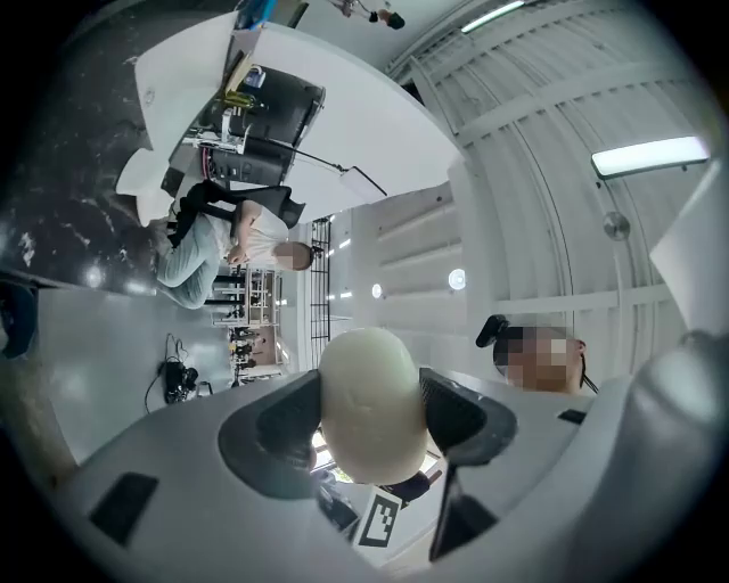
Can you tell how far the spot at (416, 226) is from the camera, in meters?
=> About 6.040 m.
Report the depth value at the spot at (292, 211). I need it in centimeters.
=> Around 127.9 cm.
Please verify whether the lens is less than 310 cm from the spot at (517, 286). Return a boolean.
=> true
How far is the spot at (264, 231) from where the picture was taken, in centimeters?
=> 95.0 cm from the camera.
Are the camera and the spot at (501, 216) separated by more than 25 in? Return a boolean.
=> true
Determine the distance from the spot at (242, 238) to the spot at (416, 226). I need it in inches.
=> It comes to 241.1 in.
